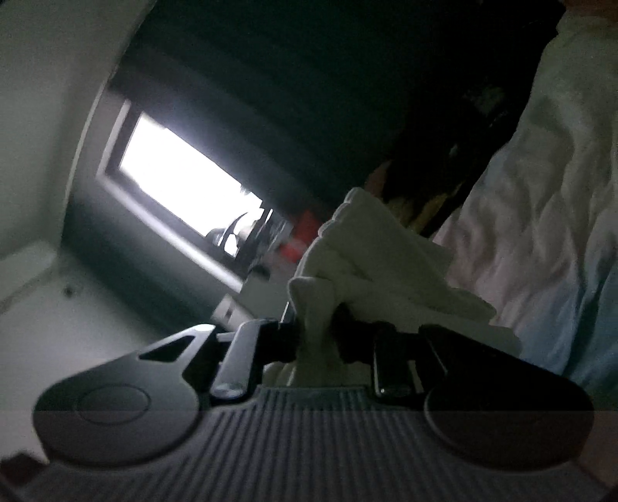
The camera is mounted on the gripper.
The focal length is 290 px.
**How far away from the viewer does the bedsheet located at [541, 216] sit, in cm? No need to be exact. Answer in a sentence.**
The camera is separated from the bedsheet located at [541, 216] by 32cm.

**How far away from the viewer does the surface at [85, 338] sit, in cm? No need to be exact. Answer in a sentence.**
The camera is separated from the surface at [85, 338] by 163cm.

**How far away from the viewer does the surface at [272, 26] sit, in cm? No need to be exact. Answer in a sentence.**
The camera is separated from the surface at [272, 26] by 123cm.

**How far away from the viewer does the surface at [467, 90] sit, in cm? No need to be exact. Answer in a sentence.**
The camera is separated from the surface at [467, 90] by 106cm.

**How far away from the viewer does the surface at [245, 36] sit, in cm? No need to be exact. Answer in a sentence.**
The camera is separated from the surface at [245, 36] by 127cm.

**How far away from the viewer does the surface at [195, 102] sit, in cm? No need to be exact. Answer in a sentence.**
The camera is separated from the surface at [195, 102] by 146cm.

